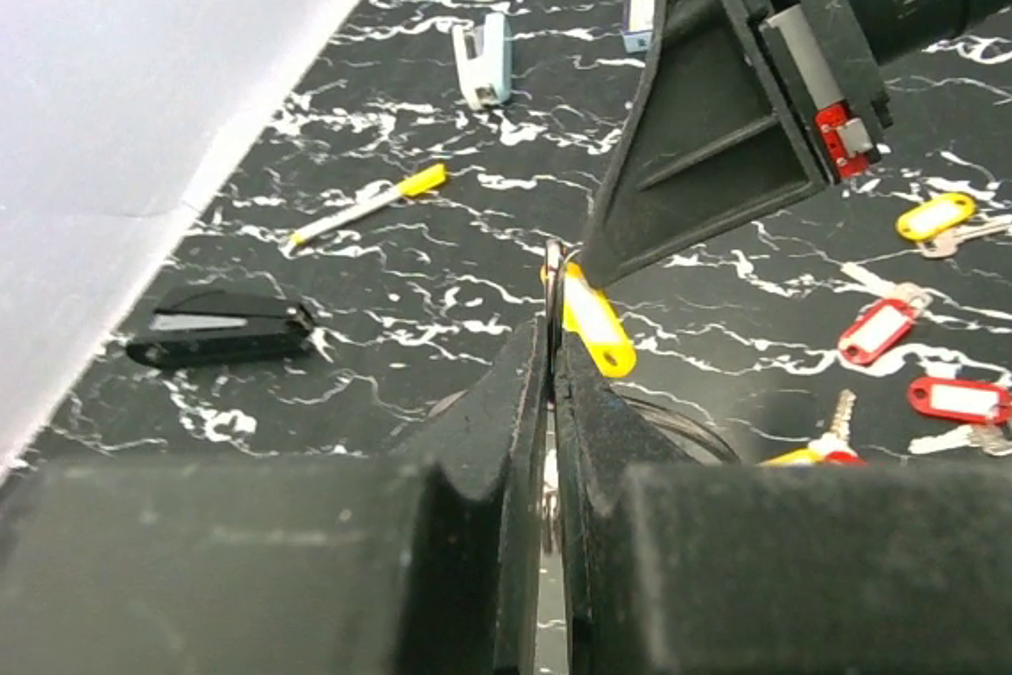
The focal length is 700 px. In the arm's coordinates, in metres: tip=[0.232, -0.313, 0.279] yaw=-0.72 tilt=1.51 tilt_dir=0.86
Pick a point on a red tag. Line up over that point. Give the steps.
Red tag: at (966, 401)
Spot straight below the gripper: (687, 588)
Offset right in the image ≈ 0.156 m
Offset up in the image ≈ 0.081 m
Image right, in the arm's axes = (cos(yaw), sin(yaw)) = (cos(-0.72), sin(-0.72)) = (0.752, -0.659)
Image up, in the arm's axes = (-sin(yaw), cos(yaw)) = (0.659, 0.752)
Move = offset right * image right + offset up * image up = 0.156 * (0.752, -0.659) + 0.081 * (0.659, 0.752) = (0.171, -0.042) m
Goal = tip + move = (0.232, -0.313) + (0.171, -0.042) = (0.403, -0.355) m
Length of the move = sqrt(0.171^2 + (-0.042)^2) = 0.176 m
Lined up already (within 0.02 m)? 0.176 >= 0.02, so no
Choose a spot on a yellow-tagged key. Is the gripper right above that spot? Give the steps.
Yellow-tagged key: at (947, 209)
Spot straight below the gripper: (687, 588)
Offset right in the image ≈ 0.184 m
Offset up in the image ≈ 0.204 m
Image right, in the arm's axes = (cos(yaw), sin(yaw)) = (cos(-0.72), sin(-0.72)) = (0.752, -0.659)
Image up, in the arm's axes = (-sin(yaw), cos(yaw)) = (0.659, 0.752)
Move = offset right * image right + offset up * image up = 0.184 * (0.752, -0.659) + 0.204 * (0.659, 0.752) = (0.273, 0.032) m
Goal = tip + move = (0.232, -0.313) + (0.273, 0.032) = (0.505, -0.281) m
Length of the move = sqrt(0.273^2 + 0.032^2) = 0.275 m
Lined up (within 0.02 m)? 0.275 >= 0.02, so no
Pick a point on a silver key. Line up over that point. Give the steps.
Silver key: at (963, 436)
Spot straight below the gripper: (687, 588)
Offset right in the image ≈ 0.150 m
Offset up in the image ≈ 0.064 m
Image right, in the arm's axes = (cos(yaw), sin(yaw)) = (cos(-0.72), sin(-0.72)) = (0.752, -0.659)
Image up, in the arm's axes = (-sin(yaw), cos(yaw)) = (0.659, 0.752)
Move = offset right * image right + offset up * image up = 0.150 * (0.752, -0.659) + 0.064 * (0.659, 0.752) = (0.155, -0.051) m
Goal = tip + move = (0.232, -0.313) + (0.155, -0.051) = (0.387, -0.364) m
Length of the move = sqrt(0.155^2 + (-0.051)^2) = 0.163 m
Lined up already (within 0.02 m)? 0.163 >= 0.02, so no
